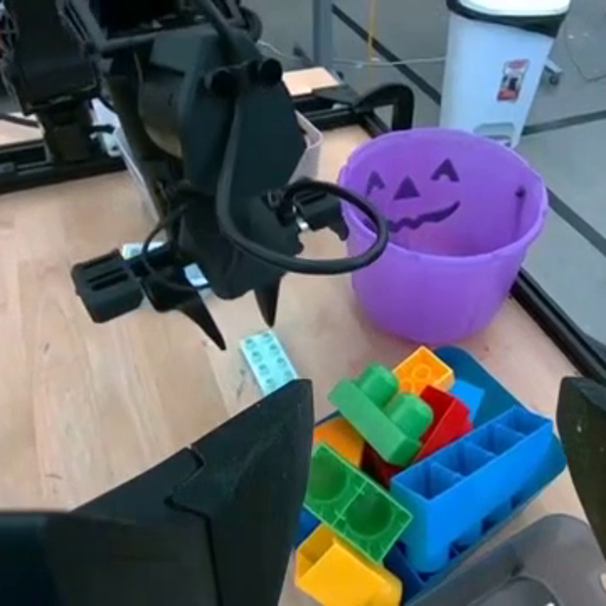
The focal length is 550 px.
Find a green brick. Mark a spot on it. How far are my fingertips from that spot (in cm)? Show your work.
Where the fingertips would meet: at (434, 400), depth ≈ 10.9 cm
Green brick: at (347, 499), depth ≈ 29.3 cm
Forward = object depth − fingertip depth = 29.3 − 10.9 = 18.4 cm
Right of the fingertips ≈ -2.9 cm
Down from the fingertips ≈ 8.4 cm
Total distance = √(forward² + right² + down²) = √(18.4² + (-2.9)² + 8.4²) = 20.4 cm
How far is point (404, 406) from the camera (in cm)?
33.9
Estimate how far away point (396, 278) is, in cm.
42.9
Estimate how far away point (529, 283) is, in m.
0.56
